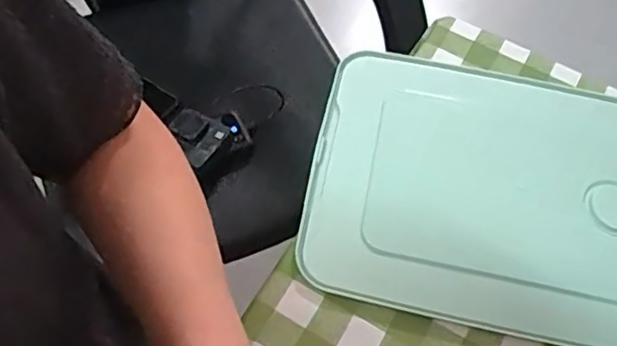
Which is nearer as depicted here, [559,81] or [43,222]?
[43,222]

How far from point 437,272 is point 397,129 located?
0.121 m

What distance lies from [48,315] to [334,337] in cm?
17.7

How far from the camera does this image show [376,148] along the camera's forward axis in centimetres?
46.6

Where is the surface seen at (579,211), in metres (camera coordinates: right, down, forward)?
(0.200, 0.029, 0.446)

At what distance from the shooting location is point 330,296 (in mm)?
405

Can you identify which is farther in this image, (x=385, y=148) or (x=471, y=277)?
(x=385, y=148)

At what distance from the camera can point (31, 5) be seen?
283 mm

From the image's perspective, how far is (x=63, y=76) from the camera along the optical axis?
30.8 cm

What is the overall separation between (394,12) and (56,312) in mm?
609

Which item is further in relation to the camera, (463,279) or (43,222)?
(463,279)

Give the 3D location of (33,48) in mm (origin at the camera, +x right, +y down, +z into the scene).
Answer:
(-133, -60, 289)

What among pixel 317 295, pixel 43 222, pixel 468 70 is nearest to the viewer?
pixel 43 222

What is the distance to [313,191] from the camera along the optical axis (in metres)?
0.449

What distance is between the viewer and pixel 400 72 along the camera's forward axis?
50.9 centimetres

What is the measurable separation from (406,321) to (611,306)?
14.3 cm

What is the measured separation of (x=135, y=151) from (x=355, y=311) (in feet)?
0.581

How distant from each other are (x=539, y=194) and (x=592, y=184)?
0.139 feet

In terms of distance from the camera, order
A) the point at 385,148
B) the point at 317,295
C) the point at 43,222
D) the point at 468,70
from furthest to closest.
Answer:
the point at 468,70
the point at 385,148
the point at 317,295
the point at 43,222

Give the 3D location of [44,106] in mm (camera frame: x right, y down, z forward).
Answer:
(-133, -33, 302)

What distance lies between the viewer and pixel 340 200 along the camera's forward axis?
0.443 m

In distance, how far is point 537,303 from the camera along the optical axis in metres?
0.410

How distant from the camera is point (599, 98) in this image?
0.508m
